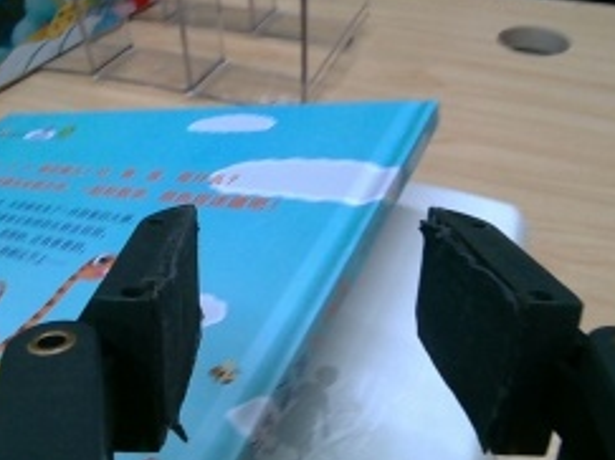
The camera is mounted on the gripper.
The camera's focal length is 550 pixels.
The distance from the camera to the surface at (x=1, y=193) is 24 centimeters.
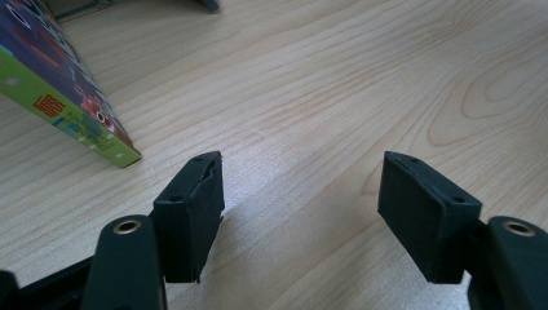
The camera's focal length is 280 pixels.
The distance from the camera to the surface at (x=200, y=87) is 15 centimeters.
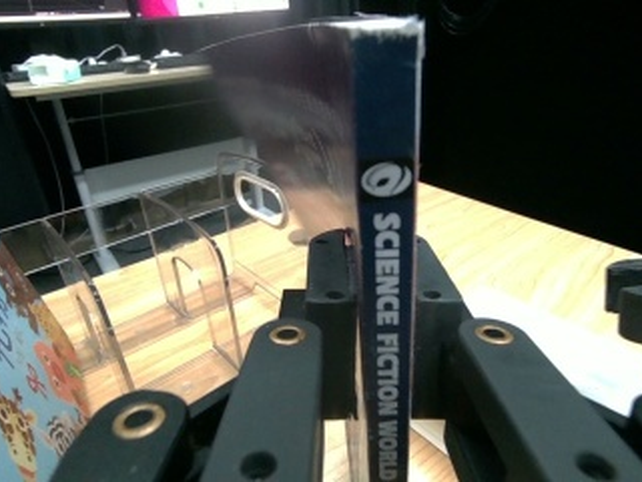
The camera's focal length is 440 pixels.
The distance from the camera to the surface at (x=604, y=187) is 128 centimeters.
